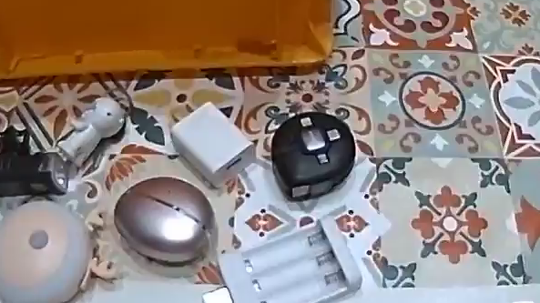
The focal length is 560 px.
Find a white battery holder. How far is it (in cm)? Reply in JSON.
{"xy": [288, 277], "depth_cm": 32.7}
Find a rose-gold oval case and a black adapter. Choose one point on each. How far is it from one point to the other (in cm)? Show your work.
Rose-gold oval case: at (164, 228), depth ≈ 32.3 cm
Black adapter: at (311, 156), depth ≈ 34.8 cm
Difference in the image plane ≈ 9.8 cm
Depth difference = 34.8 - 32.3 = 2.5 cm
Total distance = √(difference in the image plane² + depth difference²) = √(9.8² + 2.5²) = 10.1 cm
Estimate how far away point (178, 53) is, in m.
0.416
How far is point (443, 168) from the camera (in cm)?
36.8
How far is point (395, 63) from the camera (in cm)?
42.2
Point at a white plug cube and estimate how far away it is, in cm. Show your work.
Location: (210, 143)
Opposite edges: (185, 116), (235, 171)
Size in pixels = √((235 - 185)² + (171 - 116)²) = 74 px
True size ≈ 5.1 cm
Depth = focal length × true size / size in pixels = 560 × 5.1 / 74 = 38.6 cm
